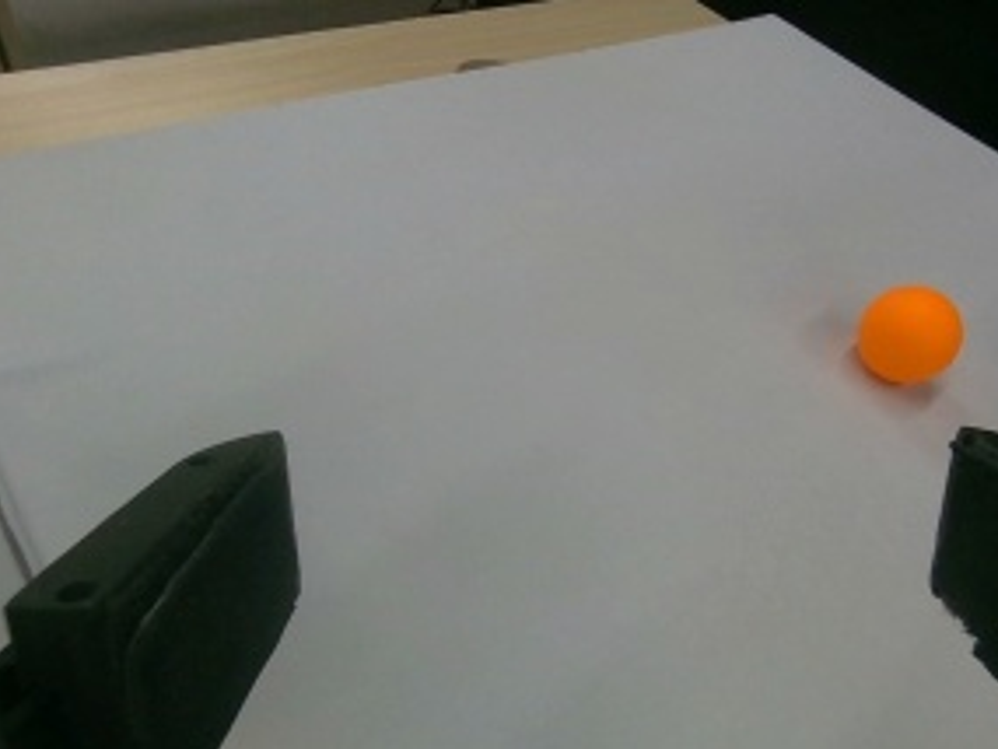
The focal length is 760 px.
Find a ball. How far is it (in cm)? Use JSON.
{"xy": [908, 330], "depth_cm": 29.8}
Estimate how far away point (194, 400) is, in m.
0.248
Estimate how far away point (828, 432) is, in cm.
29.7
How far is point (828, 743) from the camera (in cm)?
21.6
